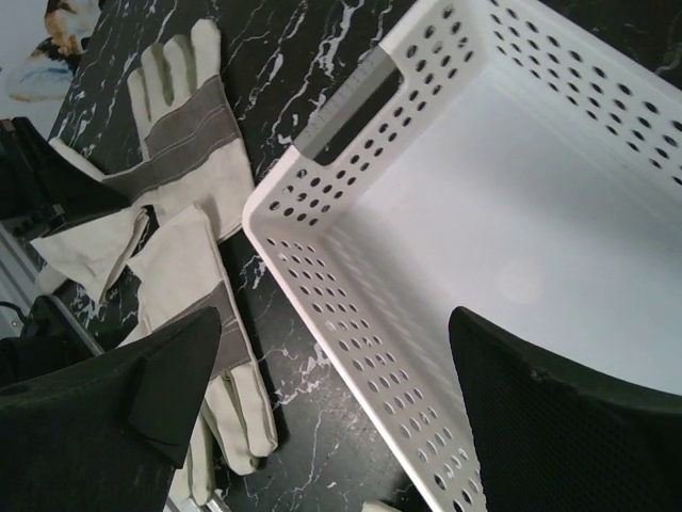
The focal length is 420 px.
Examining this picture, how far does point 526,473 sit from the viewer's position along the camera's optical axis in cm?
8.8

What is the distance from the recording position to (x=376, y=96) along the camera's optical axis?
28.5cm

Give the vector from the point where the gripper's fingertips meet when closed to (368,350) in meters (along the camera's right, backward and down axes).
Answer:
(0.020, -0.126, 0.039)

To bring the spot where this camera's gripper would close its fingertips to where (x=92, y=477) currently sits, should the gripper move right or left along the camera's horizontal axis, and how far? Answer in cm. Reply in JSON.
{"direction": "left", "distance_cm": 4.1}

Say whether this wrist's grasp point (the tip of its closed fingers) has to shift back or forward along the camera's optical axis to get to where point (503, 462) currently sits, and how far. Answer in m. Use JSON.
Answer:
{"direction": "back", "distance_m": 0.048}

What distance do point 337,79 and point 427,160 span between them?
0.392 ft

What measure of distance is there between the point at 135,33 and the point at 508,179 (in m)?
0.50

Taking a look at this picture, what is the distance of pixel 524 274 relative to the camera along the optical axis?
0.27m

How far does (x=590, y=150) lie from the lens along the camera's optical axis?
0.844 feet

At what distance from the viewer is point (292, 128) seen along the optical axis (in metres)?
0.38

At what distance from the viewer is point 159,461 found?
9.9 cm

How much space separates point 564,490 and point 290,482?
310 millimetres

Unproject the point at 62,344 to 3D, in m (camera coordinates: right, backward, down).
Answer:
(-0.324, -0.479, 0.097)

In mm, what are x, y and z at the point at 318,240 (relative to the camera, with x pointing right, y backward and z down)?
(-19, -335, -16)

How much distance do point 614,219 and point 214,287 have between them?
12.52 inches

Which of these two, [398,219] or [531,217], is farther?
[398,219]

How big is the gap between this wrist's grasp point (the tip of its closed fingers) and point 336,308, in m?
0.14

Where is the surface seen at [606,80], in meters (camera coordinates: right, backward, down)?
(0.127, -0.198, -0.086)

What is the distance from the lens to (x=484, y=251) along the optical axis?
0.29 metres

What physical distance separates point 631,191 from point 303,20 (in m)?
0.31

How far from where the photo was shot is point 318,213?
0.33m

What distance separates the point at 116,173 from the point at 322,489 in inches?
16.62

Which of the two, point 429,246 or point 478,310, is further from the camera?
point 429,246

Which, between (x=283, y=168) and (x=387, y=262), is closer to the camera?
(x=283, y=168)

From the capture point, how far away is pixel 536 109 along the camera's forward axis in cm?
27.3
